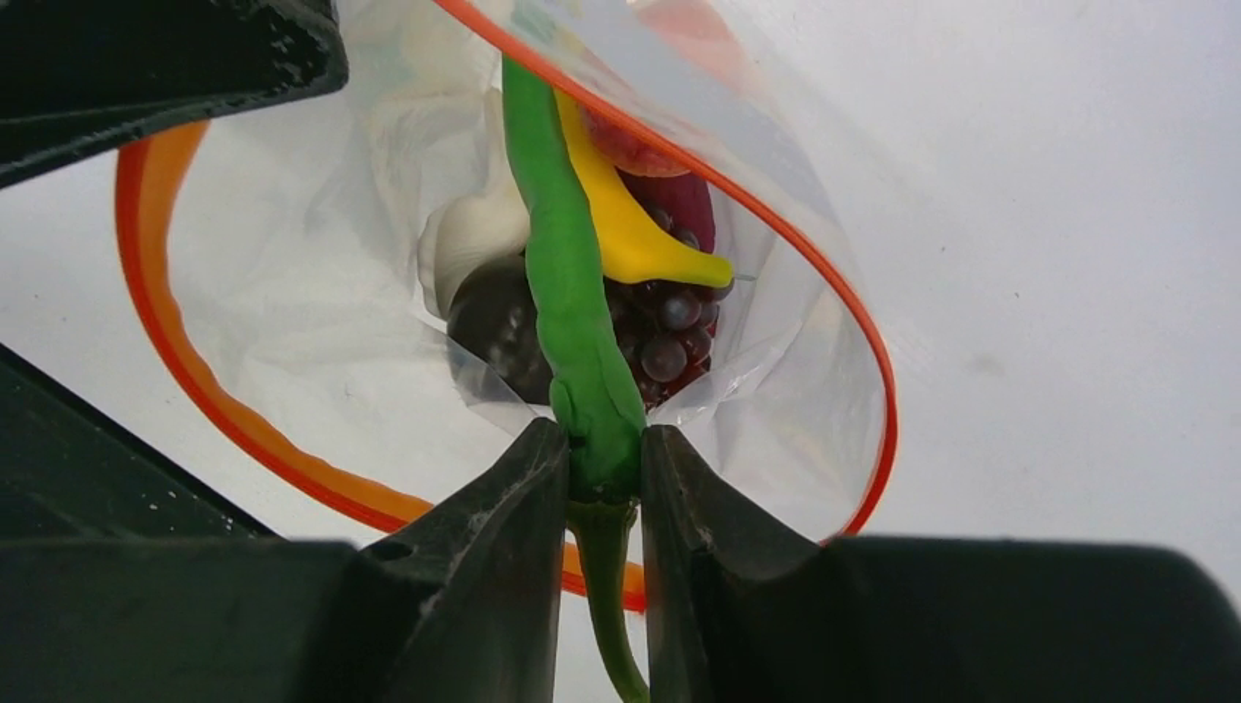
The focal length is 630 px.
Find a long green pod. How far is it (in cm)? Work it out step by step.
Location: (596, 402)
Opposite edges: (552, 382), (628, 370)
Size in the image = √((628 − 552)² + (382 − 370)²) = 77 px
True size ≈ 1.8 cm
Depth = focal length × true size ÷ size in the image = 630 × 1.8 ÷ 77 = 14.7 cm
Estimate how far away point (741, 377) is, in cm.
35.2
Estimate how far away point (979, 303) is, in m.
0.353
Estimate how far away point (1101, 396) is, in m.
0.367
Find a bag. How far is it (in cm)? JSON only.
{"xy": [281, 201], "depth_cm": 32.3}
